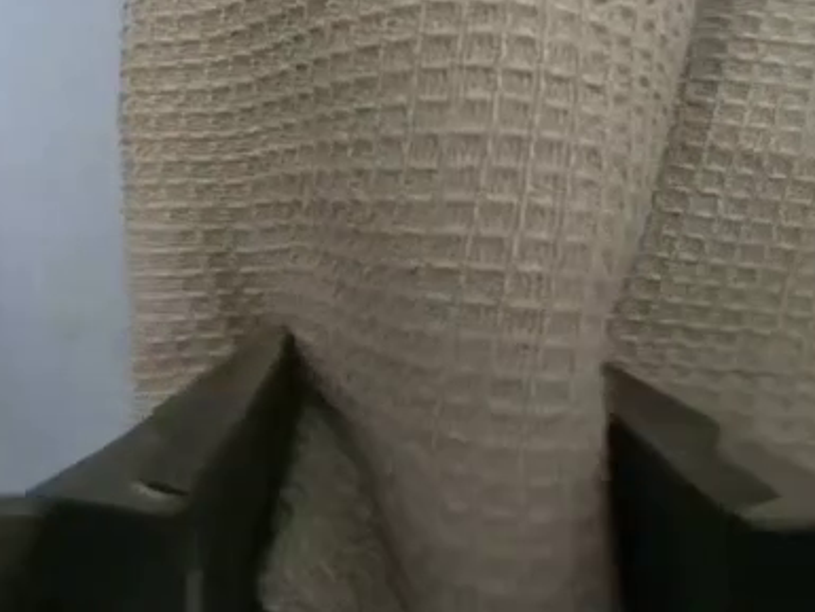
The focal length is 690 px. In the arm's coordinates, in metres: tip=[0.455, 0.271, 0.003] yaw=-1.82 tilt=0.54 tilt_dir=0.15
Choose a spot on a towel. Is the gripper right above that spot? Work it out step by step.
Towel: pixel (441, 469)
Where the gripper would land: (410, 355)
Gap right in the image ≈ 0.007 m
Gap up in the image ≈ -0.012 m
Image right, in the arm's axes = (cos(yaw), sin(yaw)) = (cos(-1.82), sin(-1.82)) = (-0.247, -0.969)
Image up, in the arm's axes = (-sin(yaw), cos(yaw)) = (0.969, -0.247)
Move = gap right × image right + gap up × image up = 0.007 × (-0.247, -0.969) + (-0.012) × (0.969, -0.247) = (-0.013, -0.004) m
New position = tip + move = (0.455, 0.271) + (-0.013, -0.004) = (0.442, 0.267) m
Length of the move = √((-0.013)² + (-0.004)²) = 0.014 m
Lined up (within 0.02 m)? 0.014 < 0.02, so yes
